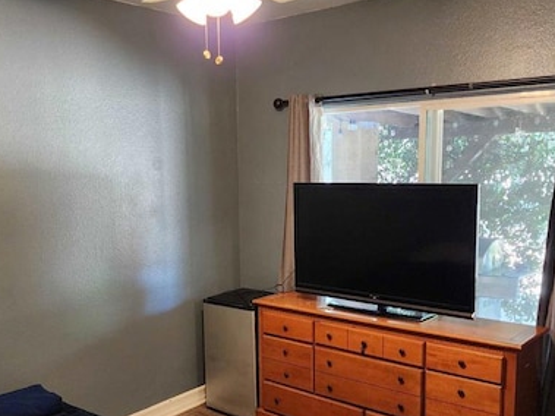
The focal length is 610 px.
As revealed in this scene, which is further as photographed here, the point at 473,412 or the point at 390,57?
the point at 390,57

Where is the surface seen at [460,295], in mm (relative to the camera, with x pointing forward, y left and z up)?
(3128, -923, -445)

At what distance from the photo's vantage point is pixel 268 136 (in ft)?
14.0

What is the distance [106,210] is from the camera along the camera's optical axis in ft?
11.7

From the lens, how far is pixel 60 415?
2.88 m

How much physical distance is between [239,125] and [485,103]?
66.9 inches

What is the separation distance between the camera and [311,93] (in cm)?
408

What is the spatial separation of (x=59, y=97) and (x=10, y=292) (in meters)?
1.09

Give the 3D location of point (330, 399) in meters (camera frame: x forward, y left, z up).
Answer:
(3.45, -0.30, -1.10)

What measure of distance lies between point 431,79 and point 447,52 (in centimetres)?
17

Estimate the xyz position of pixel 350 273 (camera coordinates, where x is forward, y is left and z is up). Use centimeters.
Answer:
(355, -42, -38)

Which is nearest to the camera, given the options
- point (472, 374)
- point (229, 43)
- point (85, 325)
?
point (472, 374)

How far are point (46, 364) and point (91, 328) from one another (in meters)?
0.33

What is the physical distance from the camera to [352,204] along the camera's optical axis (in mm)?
3525

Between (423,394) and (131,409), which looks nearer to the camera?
(423,394)

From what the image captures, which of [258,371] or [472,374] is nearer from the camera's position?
[472,374]

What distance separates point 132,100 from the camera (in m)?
3.71

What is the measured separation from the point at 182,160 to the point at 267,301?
3.59 ft

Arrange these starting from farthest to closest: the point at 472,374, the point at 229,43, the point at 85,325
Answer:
the point at 229,43 > the point at 85,325 > the point at 472,374

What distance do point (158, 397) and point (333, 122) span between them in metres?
2.16

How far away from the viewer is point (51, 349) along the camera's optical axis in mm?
3289

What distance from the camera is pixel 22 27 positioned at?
315 centimetres

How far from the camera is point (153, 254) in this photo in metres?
3.84
